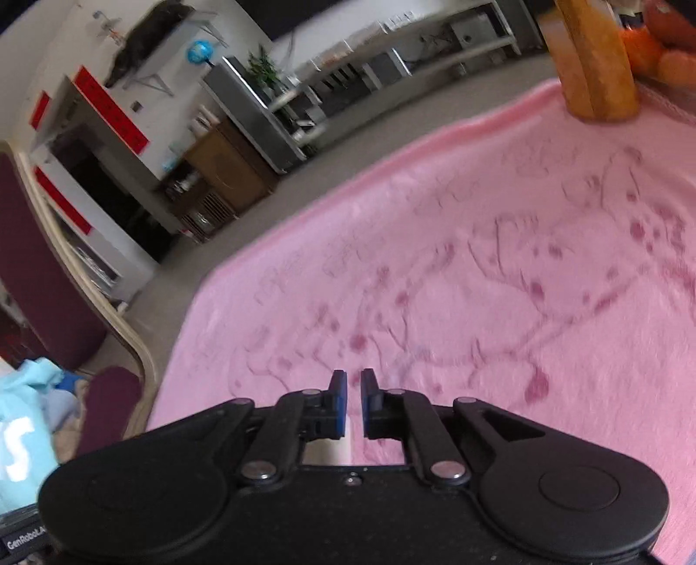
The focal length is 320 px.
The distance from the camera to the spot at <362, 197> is 298 mm.
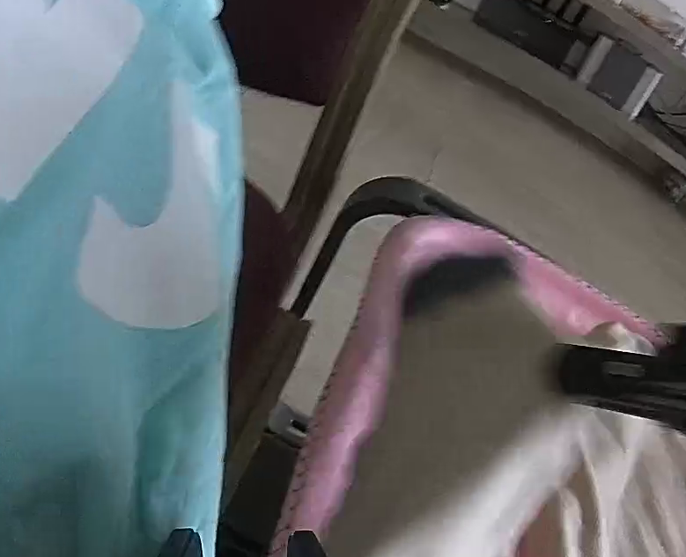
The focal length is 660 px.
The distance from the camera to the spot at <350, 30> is 377 mm.
